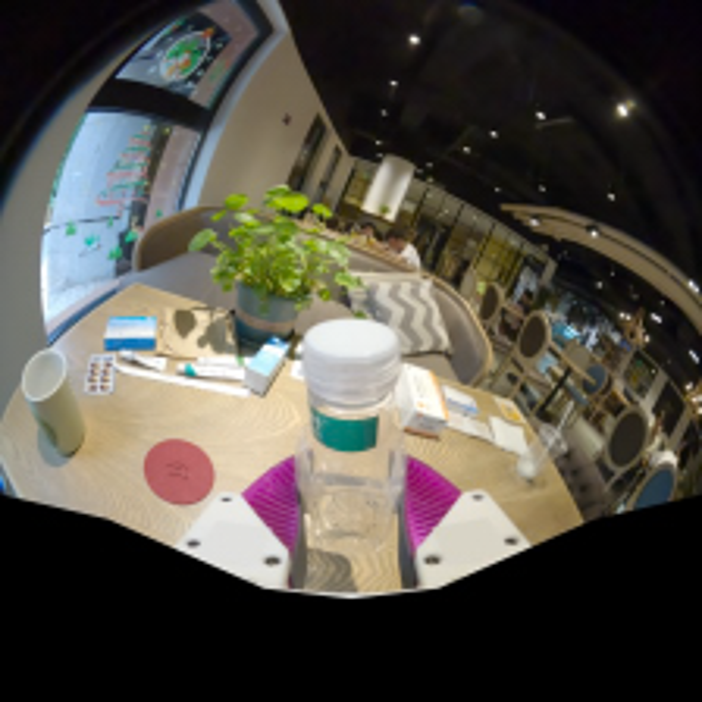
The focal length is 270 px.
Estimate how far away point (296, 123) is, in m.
2.140
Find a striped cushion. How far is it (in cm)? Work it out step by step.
Position in the image: (412, 308)
Edges: (399, 282), (417, 352)
Size in pixels = sqrt((417 - 399)**2 + (352 - 282)**2) = 72 px
Real size ~ 36.5 cm
Distance = focal length * real size / size in pixels = 270 * 36.5 / 72 = 136.9 cm
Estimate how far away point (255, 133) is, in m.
1.514
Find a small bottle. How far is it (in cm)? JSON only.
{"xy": [349, 459], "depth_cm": 10.5}
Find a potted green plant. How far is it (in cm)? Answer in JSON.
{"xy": [277, 267], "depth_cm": 42.6}
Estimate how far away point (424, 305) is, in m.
1.344
